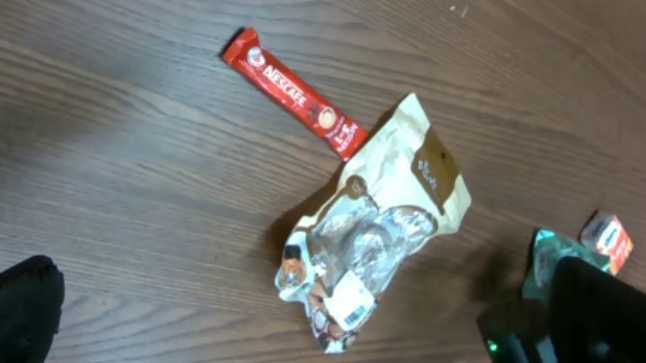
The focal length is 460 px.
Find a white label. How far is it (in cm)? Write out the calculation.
Position in the image: (351, 301)
Opposite edges: (333, 317), (363, 287)
Span in the image = sqrt((363 - 333)^2 + (317 - 287)^2) = 42 px
Real span ≈ 3.8 cm
Distance = focal length * real span / span in the image = 460 * 3.8 / 42 = 41.6 cm
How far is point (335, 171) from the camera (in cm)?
42.6
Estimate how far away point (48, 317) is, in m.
0.09
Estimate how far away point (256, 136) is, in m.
0.39
